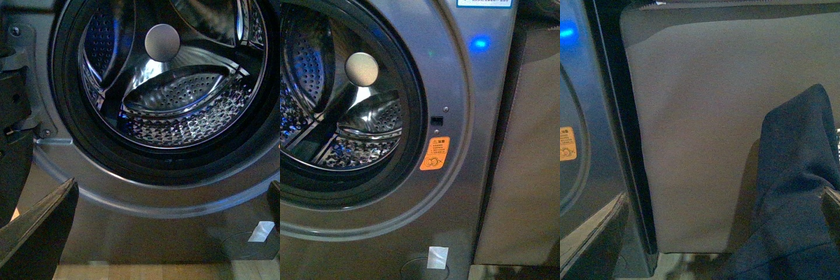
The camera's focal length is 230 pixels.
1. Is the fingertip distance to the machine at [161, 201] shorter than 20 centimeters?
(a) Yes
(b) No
(b)
